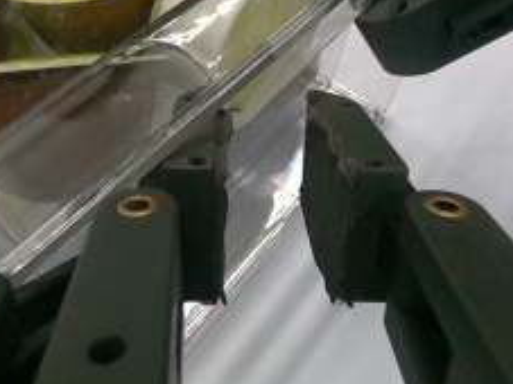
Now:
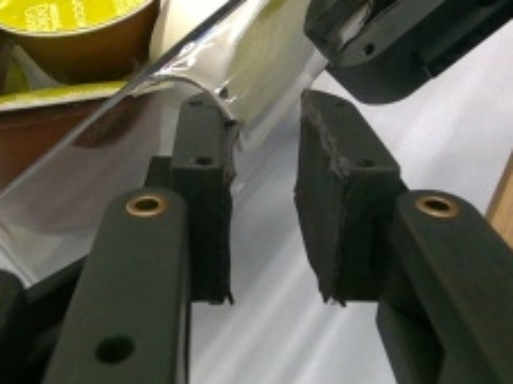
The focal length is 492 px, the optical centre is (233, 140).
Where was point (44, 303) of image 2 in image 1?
on the gripper
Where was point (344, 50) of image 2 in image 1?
moved
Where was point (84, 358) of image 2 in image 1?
on the gripper
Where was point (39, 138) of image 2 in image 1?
moved
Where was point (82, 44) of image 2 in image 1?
moved
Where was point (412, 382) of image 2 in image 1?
on the gripper
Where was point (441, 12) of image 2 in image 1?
moved
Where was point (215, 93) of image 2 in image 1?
moved
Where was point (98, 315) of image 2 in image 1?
on the gripper
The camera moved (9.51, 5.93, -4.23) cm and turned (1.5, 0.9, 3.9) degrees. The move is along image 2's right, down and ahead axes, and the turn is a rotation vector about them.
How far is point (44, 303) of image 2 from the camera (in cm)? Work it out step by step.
Same point in image 1: it moves with the camera, so can't triangulate
Estimated depth ≈ 6.2 cm
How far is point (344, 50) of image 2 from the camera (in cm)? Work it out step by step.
Same point in image 1: it moved, so can't triangulate
Estimated depth ≈ 11.9 cm
